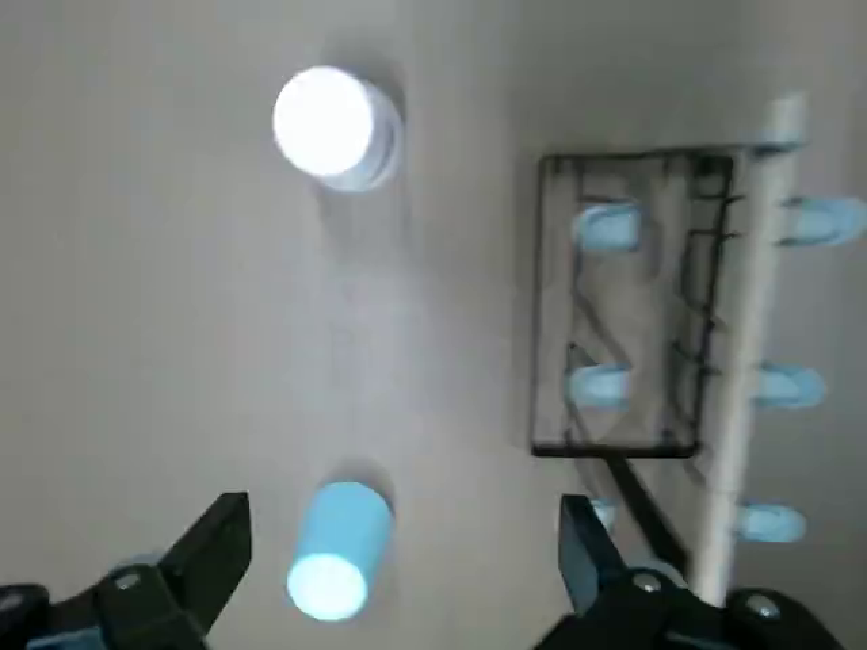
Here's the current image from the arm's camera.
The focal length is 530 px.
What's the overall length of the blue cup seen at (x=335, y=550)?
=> 10.4 cm
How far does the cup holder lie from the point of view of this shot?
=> 39.4 cm
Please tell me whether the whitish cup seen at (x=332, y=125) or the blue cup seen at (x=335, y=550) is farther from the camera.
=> the blue cup
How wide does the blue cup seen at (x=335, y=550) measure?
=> 6.5 cm
